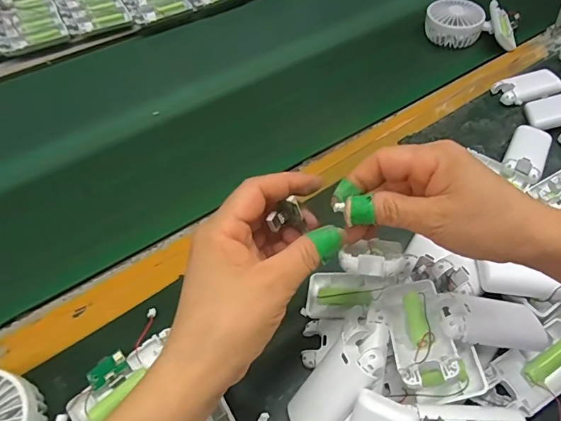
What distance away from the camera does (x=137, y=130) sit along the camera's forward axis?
56.8 centimetres

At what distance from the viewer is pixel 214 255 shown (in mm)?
244

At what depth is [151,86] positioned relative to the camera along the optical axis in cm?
72.8

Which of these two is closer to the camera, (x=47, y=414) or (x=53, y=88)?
(x=47, y=414)

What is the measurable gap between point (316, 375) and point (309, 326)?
0.050m

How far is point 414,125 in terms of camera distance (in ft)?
1.707

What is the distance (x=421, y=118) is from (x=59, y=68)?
1.730 feet

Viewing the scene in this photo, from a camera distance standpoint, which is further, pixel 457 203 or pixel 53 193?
pixel 53 193

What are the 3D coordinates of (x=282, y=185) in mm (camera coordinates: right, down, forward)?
(2, -16, 269)

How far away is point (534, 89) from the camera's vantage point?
1.706ft

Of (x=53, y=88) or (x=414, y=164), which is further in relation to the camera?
(x=53, y=88)

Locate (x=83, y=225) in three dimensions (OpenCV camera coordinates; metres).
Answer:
(-0.224, 0.016, 0.533)

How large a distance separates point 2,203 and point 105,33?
319mm

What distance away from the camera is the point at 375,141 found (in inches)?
20.01

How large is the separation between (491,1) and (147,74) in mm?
554

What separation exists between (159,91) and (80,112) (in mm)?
119

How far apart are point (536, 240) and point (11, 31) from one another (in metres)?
0.758

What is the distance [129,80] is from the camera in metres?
0.714

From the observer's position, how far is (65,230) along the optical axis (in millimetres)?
530

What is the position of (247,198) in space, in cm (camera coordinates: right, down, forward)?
(-1.8, -0.7, 25.9)

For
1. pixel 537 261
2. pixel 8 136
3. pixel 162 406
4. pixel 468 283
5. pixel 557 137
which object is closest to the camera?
pixel 162 406

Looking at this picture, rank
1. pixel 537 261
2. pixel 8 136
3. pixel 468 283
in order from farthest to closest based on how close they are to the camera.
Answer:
pixel 8 136
pixel 468 283
pixel 537 261

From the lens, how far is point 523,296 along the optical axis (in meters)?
0.348
